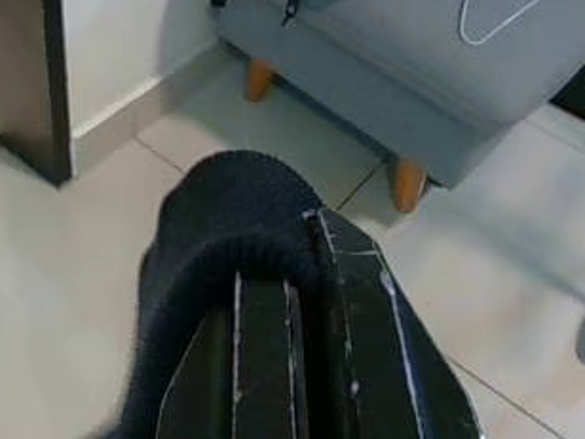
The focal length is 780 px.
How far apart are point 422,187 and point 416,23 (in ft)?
1.100

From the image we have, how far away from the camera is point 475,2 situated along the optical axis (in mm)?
995

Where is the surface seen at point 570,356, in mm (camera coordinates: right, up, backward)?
(384, -187, -1117)

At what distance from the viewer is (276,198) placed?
0.328 ft

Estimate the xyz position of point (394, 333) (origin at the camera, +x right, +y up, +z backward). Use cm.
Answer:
(1.0, -1.1, -7.9)

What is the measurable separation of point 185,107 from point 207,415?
120.2 centimetres

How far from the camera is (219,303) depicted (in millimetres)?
86

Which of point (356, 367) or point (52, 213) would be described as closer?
point (356, 367)

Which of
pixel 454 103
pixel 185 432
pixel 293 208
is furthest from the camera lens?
pixel 454 103

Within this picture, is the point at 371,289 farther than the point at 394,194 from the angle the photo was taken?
No

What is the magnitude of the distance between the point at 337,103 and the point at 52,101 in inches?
15.54

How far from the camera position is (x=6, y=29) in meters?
0.940

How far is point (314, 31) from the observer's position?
1.021 m

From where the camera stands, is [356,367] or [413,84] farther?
[413,84]

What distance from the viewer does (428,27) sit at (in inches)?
37.64

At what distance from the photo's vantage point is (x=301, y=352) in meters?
0.077

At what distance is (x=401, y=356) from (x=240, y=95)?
1223mm

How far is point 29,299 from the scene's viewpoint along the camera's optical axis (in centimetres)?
101.0

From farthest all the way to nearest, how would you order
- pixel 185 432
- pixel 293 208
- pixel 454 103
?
pixel 454 103
pixel 293 208
pixel 185 432

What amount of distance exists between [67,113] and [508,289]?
678mm

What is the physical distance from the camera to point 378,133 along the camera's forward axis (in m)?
1.087

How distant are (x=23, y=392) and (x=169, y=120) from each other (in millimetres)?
481

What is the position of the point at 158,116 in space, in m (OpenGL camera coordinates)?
(-0.215, 0.164, -1.213)
